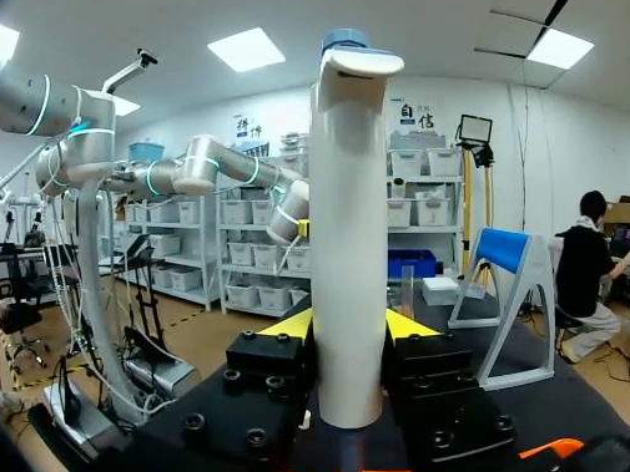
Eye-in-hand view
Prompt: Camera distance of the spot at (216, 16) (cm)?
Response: 146.8 centimetres

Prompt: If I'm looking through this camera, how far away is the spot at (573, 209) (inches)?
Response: 75.2 inches

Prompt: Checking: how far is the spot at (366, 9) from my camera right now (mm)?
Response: 1421 millimetres

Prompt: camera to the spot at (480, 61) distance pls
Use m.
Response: 1.819 metres

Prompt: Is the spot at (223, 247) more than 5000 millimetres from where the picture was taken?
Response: no

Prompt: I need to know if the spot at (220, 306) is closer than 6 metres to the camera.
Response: yes

